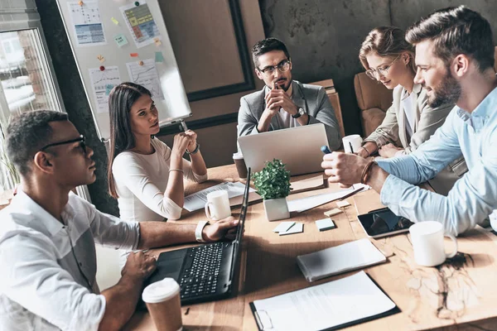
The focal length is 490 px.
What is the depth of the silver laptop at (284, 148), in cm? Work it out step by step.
Endpoints: (243, 159), (329, 145)
Real span ≈ 37.5 cm
Apparent span = √((329 − 243)² + (159 − 145)²) = 87 px
Distance = focal length × real span ÷ apparent span = 490 × 37.5 ÷ 87 = 211.2 cm
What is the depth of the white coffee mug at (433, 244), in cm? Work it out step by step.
Endpoints: (411, 243), (457, 243)
Real span ≈ 11.1 cm
Apparent span = 457 − 411 = 46 px
Distance = focal length × real span ÷ apparent span = 490 × 11.1 ÷ 46 = 118.2 cm
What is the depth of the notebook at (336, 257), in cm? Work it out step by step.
Endpoints: (300, 270), (379, 249)
Real span ≈ 21.5 cm
Apparent span = √((379 − 300)² + (270 − 249)²) = 82 px
Distance = focal length × real span ÷ apparent span = 490 × 21.5 ÷ 82 = 128.5 cm
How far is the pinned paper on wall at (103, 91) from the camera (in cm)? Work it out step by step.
Endpoints: (99, 67), (107, 112)
Real span ≈ 33.6 cm
Apparent span = √((107 − 99)² + (112 − 67)²) = 46 px
Distance = focal length × real span ÷ apparent span = 490 × 33.6 ÷ 46 = 357.9 cm
